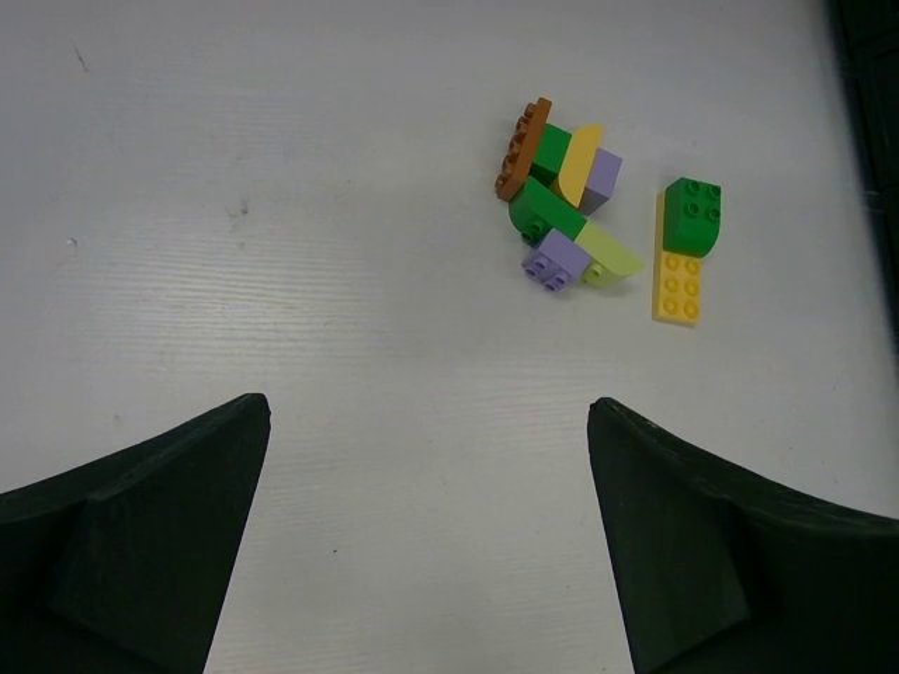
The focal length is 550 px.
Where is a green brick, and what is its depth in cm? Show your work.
Pixel: (691, 200)
Endpoints: (687, 255), (696, 181)
Span in pixels = sqrt((696 - 687)^2 + (255 - 181)^2) = 75 px
Actual span: about 5.0 cm
Distance = focal length * actual span / span in pixels = 550 * 5.0 / 75 = 36.7 cm
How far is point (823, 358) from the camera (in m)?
0.406
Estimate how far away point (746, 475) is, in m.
0.092
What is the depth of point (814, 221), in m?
0.427
